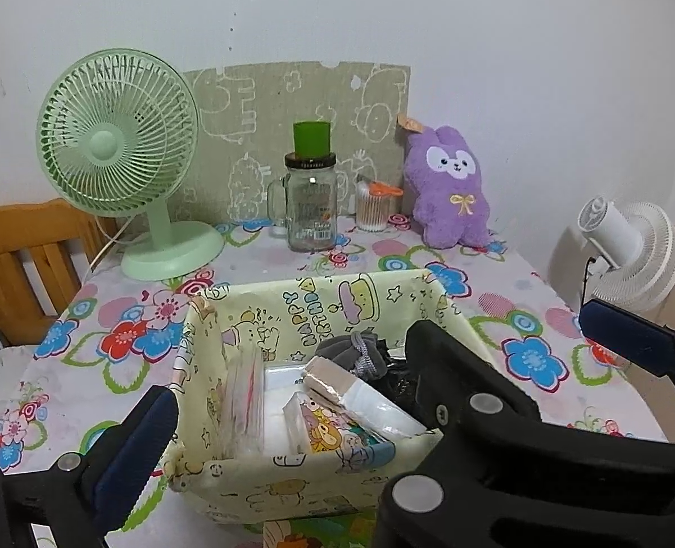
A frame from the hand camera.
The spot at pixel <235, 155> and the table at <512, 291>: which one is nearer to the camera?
table at <512, 291>

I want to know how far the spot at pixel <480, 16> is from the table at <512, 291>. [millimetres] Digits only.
506

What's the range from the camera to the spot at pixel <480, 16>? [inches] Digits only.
18.5

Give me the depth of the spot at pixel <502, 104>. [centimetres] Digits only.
57.0

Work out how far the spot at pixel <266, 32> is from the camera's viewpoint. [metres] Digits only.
0.457

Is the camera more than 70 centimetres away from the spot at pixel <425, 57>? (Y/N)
N

